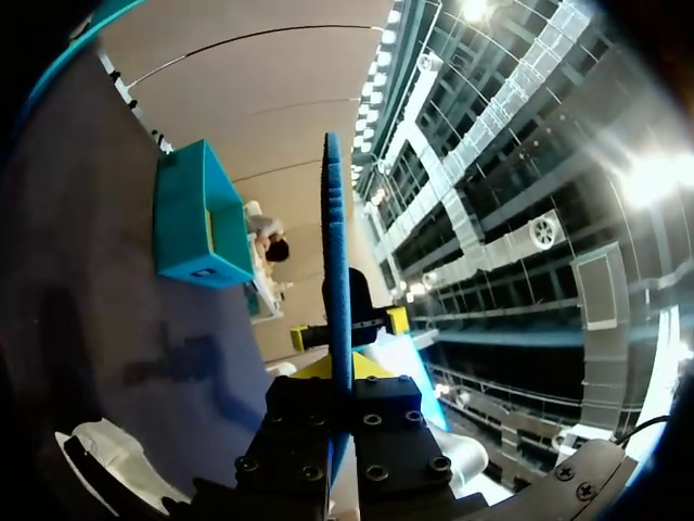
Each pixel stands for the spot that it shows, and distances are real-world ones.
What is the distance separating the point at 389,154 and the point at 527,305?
5311 millimetres

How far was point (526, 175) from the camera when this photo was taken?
10.282 feet

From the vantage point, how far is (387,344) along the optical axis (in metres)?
1.948

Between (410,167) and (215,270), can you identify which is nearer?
(215,270)

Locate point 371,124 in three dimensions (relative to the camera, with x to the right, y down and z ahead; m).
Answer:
(0.716, -3.822, 5.326)

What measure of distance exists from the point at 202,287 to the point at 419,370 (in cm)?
185.5

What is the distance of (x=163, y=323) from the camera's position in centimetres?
33.0

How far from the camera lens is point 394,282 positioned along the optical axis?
24.599 feet

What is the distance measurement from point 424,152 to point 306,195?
358.8 centimetres

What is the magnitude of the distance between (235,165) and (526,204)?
466.0 centimetres

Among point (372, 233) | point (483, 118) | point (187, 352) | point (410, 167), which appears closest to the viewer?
point (187, 352)

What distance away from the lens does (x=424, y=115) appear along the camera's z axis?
457.2 centimetres

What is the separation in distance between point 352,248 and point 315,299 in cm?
80.5

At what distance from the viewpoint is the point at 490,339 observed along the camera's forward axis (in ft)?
14.440

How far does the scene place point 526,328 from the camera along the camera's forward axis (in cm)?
373.5

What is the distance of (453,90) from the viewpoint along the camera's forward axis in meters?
3.427

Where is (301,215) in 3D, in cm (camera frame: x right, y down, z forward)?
(-53.6, -63.2, 279.1)

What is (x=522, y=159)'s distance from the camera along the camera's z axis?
2981 millimetres

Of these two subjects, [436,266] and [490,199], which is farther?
[436,266]

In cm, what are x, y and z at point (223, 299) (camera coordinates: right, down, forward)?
(-41.7, 11.4, 70.9)

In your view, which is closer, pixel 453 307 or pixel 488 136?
pixel 488 136

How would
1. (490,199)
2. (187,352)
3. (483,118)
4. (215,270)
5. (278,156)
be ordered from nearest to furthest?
(187,352), (215,270), (278,156), (483,118), (490,199)

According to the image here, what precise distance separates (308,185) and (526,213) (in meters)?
4.167
